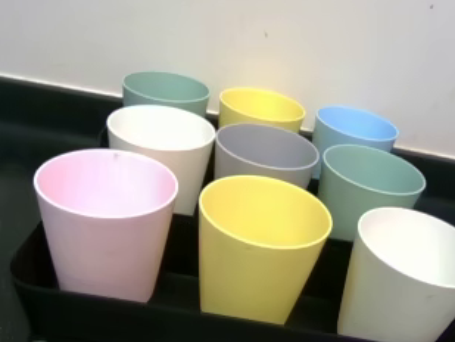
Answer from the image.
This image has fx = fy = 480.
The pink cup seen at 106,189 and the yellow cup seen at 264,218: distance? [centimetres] The real-world distance between the pink cup seen at 106,189 and the yellow cup seen at 264,218 is approximately 10.1 centimetres.
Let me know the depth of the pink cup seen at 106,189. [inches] The z-distance from the camera to the pink cup seen at 106,189 is 11.7 inches.
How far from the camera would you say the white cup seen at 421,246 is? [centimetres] The distance between the lens and the white cup seen at 421,246 is 29.1 centimetres.
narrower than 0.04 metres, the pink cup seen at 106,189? No.
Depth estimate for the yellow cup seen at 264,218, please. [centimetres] From the viewpoint of this photo, the yellow cup seen at 264,218 is 31.2 centimetres away.
